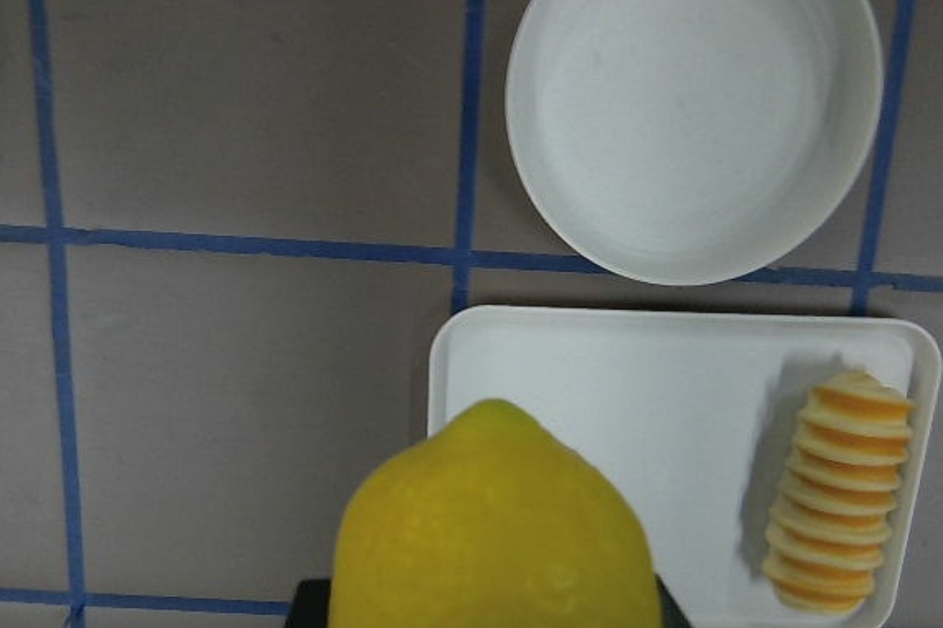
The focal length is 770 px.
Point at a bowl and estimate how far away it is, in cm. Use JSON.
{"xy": [696, 83], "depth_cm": 42.2}
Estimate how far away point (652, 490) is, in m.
0.482
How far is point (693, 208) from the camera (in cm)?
43.8
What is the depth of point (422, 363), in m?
0.465
